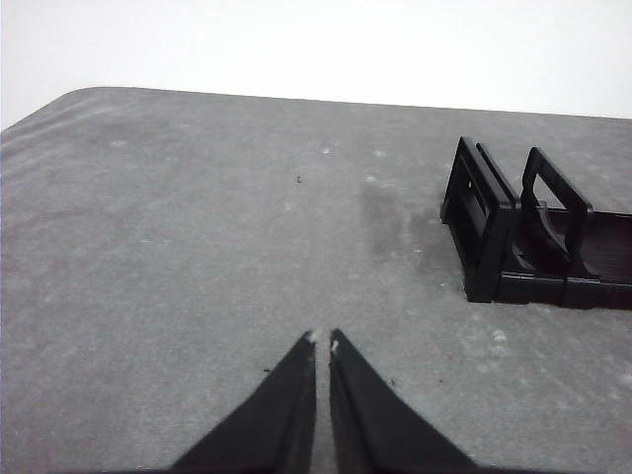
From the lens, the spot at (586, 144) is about 60.9 cm away.
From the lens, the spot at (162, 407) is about 23.3 cm away.
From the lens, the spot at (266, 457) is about 6.9 cm away.
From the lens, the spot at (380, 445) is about 7.1 cm away.
